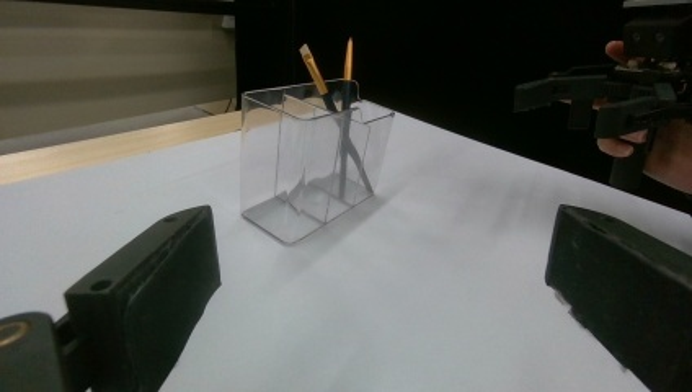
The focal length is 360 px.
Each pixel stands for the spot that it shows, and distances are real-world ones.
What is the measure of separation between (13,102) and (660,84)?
61.43 inches

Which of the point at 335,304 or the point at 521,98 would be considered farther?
the point at 521,98

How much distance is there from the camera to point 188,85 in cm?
162.8

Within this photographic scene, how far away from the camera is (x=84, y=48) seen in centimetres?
122.3

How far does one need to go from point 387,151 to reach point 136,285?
418mm

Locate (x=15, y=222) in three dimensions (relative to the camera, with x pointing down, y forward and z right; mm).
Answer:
(18, 241, -227)

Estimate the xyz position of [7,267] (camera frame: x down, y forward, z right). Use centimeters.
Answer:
(4.2, 20.9, -20.2)

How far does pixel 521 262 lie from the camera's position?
30.0cm

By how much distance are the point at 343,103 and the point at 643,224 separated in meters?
0.361

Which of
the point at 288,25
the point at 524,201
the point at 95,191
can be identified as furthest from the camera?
the point at 288,25

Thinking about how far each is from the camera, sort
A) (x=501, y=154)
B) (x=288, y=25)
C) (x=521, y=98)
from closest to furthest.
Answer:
(x=521, y=98), (x=501, y=154), (x=288, y=25)

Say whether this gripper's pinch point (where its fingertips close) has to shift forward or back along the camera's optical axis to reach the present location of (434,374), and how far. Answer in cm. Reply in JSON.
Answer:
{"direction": "forward", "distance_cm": 8.2}

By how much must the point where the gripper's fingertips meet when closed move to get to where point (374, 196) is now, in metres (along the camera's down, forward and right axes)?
(-0.007, 0.241, 0.019)

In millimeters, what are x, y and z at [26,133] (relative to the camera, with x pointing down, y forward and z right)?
(-210, 1173, -1066)

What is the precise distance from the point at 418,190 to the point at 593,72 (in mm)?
199

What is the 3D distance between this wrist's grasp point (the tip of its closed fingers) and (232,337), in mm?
130

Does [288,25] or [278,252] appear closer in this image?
[278,252]

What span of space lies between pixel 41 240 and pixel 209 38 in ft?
5.434

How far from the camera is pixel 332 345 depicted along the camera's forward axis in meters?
0.201

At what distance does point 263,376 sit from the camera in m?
0.179

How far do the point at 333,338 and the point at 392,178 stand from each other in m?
0.223

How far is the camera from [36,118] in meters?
1.182

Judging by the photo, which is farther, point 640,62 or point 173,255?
point 640,62

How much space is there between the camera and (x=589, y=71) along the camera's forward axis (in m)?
0.337

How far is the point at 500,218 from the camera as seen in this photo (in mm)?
359

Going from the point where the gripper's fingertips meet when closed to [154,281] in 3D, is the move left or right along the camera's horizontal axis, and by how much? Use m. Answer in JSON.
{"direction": "left", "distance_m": 0.046}

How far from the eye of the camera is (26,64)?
1110 millimetres
